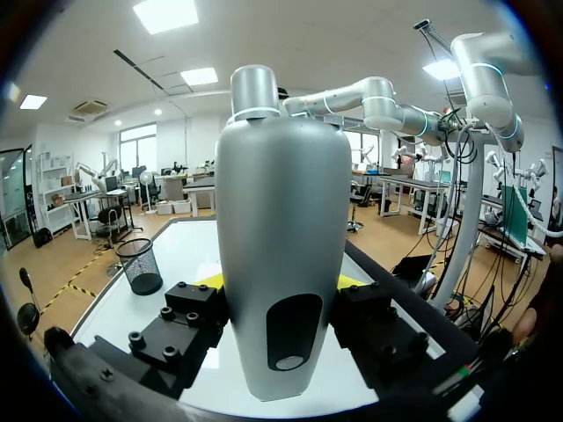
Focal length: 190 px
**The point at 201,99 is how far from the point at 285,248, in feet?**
15.1 feet.

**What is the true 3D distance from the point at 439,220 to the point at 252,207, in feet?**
10.8 feet.

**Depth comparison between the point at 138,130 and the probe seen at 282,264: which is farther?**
The point at 138,130.

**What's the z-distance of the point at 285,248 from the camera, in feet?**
0.2 feet.

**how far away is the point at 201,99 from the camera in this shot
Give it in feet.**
11.5 feet.

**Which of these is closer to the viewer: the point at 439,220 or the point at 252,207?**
The point at 252,207.

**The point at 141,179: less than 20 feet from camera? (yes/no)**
Yes.

